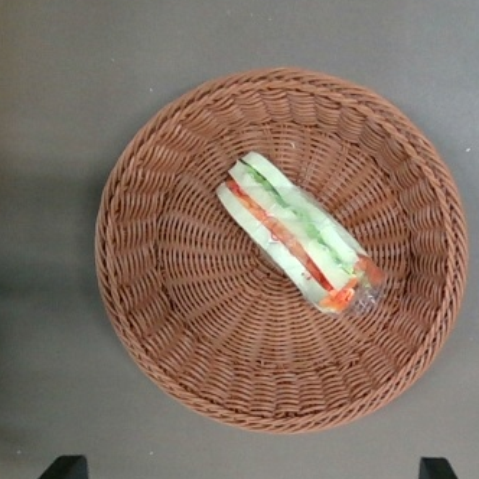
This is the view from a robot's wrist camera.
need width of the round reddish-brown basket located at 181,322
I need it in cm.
About 29.2 cm across.
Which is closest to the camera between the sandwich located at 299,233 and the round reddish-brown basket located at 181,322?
The sandwich is closer to the camera.
